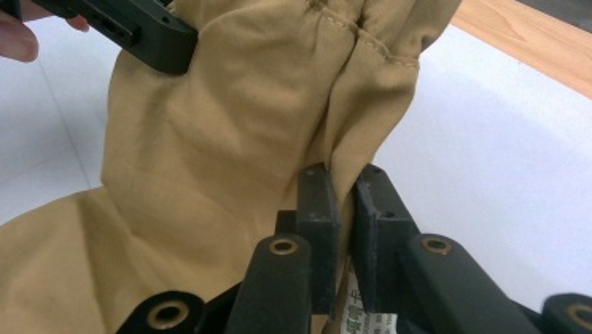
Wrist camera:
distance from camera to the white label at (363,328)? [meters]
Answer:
0.088
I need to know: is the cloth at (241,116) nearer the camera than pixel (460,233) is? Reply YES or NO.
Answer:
YES.
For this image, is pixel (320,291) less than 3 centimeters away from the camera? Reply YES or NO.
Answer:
NO.
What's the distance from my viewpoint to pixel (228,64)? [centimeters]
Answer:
10.2
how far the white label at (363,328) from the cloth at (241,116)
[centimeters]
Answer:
6.9
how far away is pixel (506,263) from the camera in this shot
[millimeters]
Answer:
176
